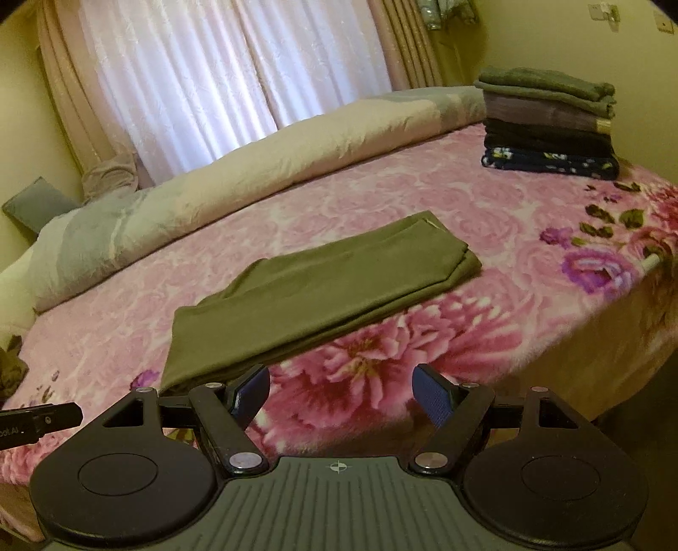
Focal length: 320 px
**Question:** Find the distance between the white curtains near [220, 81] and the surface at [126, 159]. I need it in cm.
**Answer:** The distance is about 79.5 cm.

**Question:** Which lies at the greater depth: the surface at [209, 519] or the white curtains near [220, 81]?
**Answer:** The white curtains near [220, 81] is further away.

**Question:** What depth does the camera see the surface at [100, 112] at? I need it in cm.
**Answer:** Around 138.8 cm.

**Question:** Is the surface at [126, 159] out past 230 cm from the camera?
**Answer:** No.

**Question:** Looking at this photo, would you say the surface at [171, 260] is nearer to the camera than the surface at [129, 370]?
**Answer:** No.

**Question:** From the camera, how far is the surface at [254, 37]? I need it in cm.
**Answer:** It's 142.9 cm away.

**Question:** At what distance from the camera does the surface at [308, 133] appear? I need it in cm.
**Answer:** 96.0 cm.

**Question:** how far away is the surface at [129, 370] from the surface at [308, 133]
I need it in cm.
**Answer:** Roughly 88.8 cm in a straight line.

